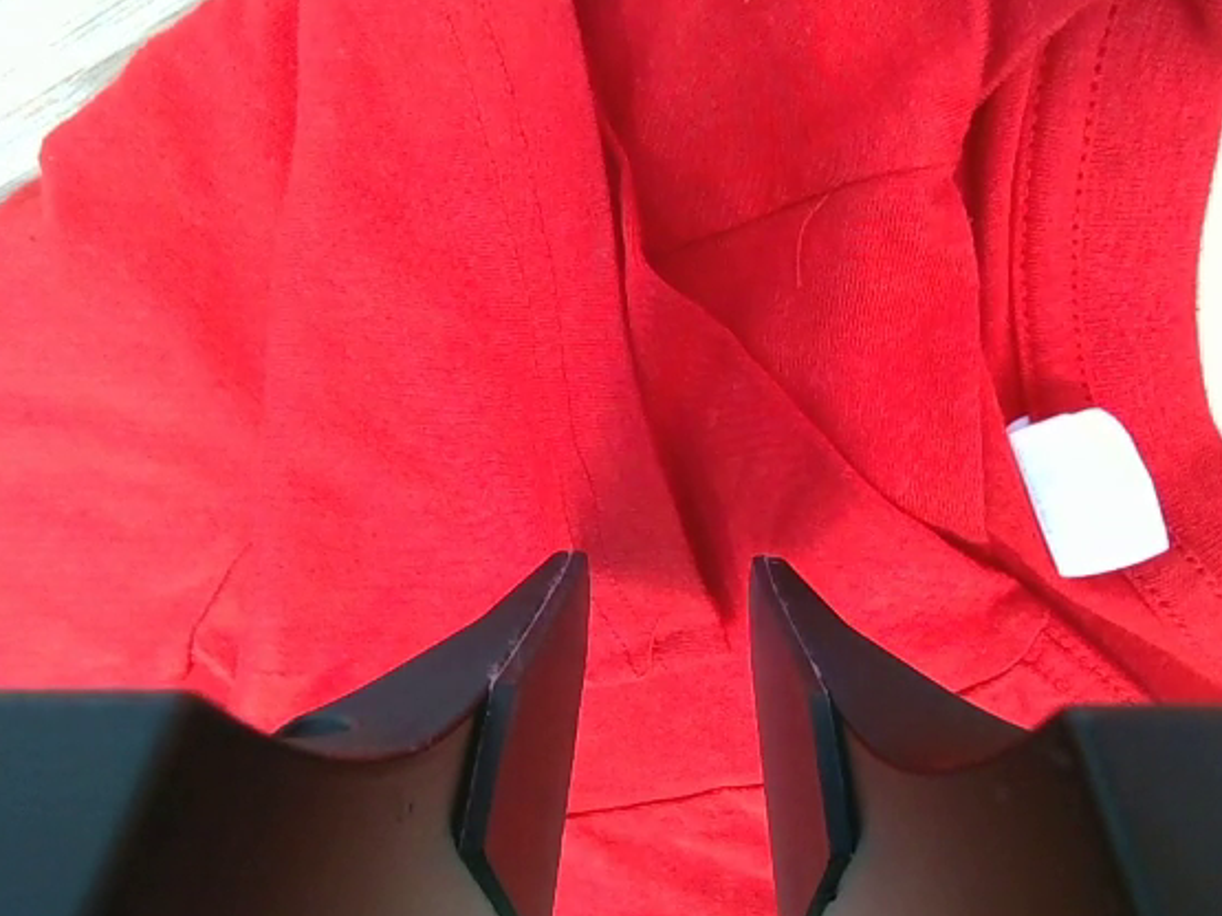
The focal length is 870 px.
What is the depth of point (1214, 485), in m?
0.14
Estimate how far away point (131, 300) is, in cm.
17.2
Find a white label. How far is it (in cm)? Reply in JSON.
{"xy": [1090, 492], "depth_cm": 13.5}
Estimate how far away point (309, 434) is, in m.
0.17
